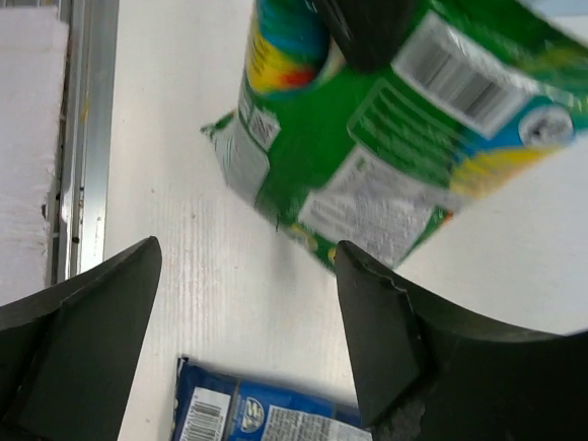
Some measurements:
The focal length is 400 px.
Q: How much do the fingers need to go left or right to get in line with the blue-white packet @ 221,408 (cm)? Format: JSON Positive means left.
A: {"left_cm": 2.2}
